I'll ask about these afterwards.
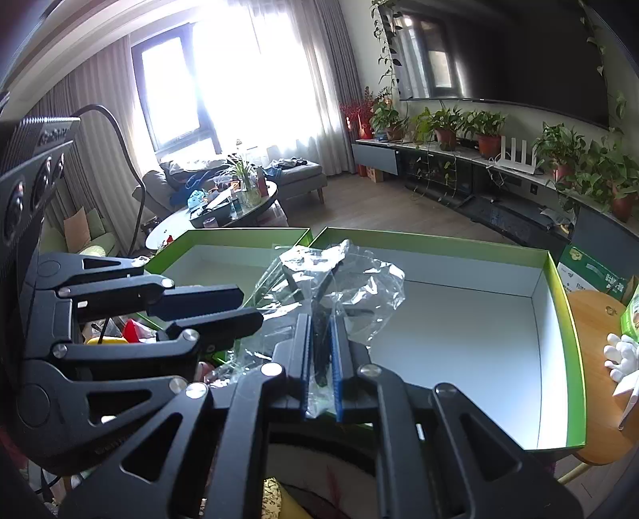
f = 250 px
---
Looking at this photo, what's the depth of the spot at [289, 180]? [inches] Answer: 68.7
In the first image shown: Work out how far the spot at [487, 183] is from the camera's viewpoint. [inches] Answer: 45.2
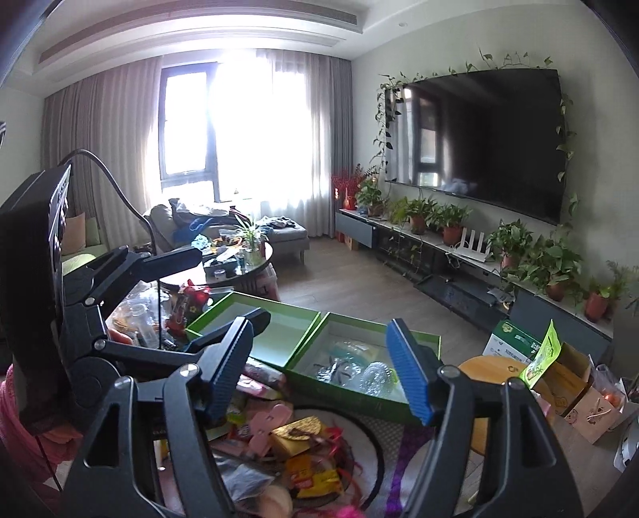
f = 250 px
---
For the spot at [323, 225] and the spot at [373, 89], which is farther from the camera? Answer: spot at [323, 225]
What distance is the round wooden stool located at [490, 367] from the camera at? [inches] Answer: 22.1
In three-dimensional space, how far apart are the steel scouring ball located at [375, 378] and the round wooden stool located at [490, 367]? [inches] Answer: 18.1
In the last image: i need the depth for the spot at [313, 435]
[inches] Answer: 11.3
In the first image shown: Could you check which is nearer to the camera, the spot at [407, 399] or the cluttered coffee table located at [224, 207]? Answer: spot at [407, 399]
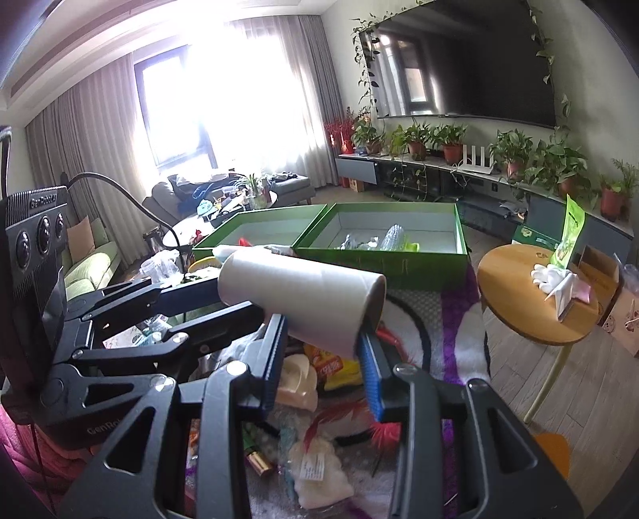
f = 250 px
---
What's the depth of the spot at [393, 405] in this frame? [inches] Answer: 2.5
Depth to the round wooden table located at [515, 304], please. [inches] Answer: 15.7
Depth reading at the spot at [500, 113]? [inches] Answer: 37.9
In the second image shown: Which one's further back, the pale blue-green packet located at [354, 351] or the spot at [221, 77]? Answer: spot at [221, 77]
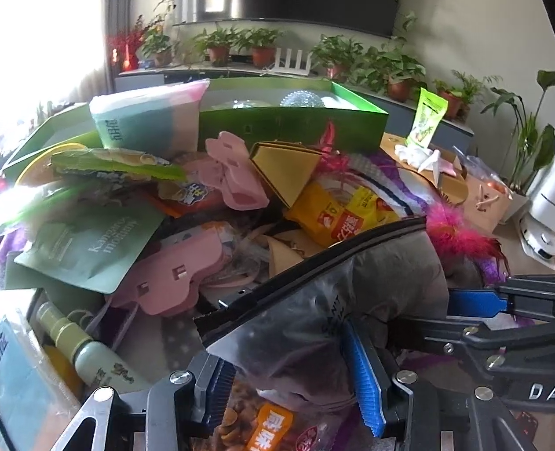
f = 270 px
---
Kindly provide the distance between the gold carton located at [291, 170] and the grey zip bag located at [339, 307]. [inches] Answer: 4.7
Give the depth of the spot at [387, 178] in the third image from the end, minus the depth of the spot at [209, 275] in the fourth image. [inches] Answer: 80.7
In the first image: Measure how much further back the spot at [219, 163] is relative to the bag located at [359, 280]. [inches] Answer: 53.7
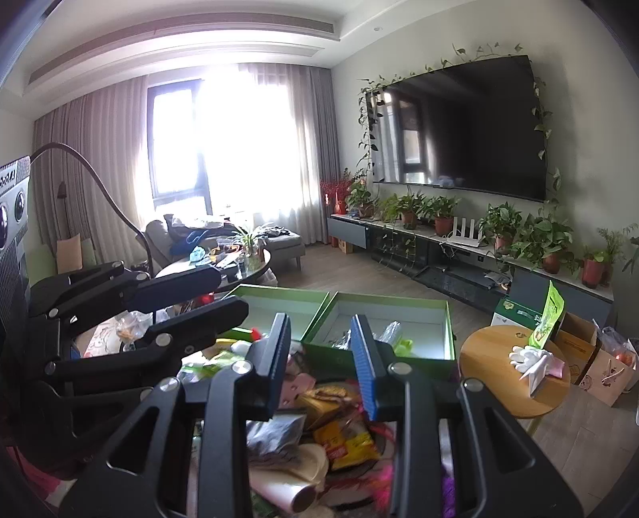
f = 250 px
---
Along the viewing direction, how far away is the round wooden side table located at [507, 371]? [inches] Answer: 17.6
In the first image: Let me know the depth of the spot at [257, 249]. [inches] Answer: 13.8
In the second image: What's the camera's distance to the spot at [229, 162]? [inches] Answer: 94.0
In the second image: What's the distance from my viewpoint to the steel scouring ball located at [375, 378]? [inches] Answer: 15.9
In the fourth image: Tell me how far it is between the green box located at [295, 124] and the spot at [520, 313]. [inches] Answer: 12.2
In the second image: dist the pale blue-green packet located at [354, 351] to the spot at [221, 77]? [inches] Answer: 113.6
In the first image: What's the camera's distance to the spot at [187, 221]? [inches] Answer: 42.5
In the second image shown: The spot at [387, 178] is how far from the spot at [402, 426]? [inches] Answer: 87.4
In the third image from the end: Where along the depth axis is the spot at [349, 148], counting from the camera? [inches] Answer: 94.8
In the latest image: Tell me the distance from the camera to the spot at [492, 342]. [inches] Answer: 22.3
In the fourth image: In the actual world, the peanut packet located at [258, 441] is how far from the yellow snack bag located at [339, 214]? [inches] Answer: 7.0
